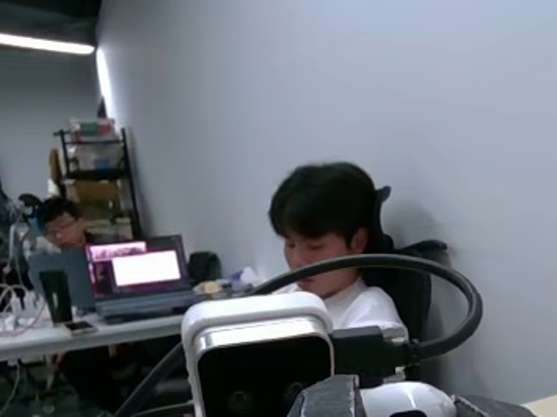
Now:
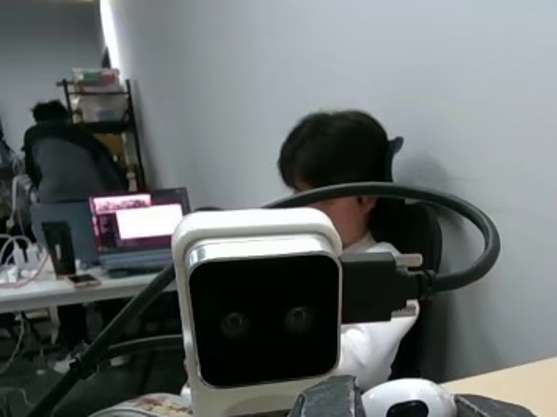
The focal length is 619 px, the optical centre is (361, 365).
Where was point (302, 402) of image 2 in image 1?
on the gripper
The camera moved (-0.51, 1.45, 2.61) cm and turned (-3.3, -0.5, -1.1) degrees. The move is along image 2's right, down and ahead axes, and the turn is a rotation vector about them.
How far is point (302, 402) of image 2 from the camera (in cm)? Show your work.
Match in image 1: it moves with the camera, so can't triangulate
Depth ≈ 8.5 cm
